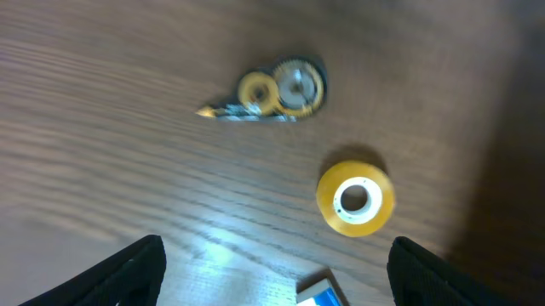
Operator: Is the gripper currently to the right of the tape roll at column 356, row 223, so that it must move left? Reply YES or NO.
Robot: NO
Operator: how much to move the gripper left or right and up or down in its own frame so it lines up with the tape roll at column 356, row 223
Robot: You'd move 2.4 in right and 2.6 in down.
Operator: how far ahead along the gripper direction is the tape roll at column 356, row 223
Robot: Looks like 3.6 in.
